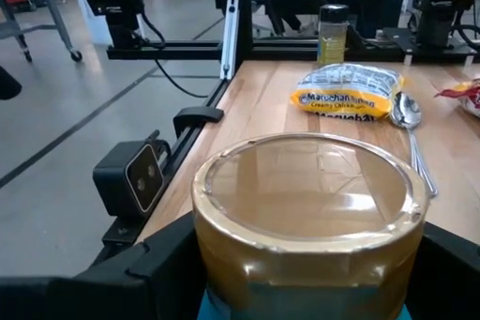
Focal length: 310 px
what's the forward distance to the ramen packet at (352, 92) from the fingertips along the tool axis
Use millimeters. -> 282 mm
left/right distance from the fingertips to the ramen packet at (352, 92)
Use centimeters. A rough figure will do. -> right: 9 cm
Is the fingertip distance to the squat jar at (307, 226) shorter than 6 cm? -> yes
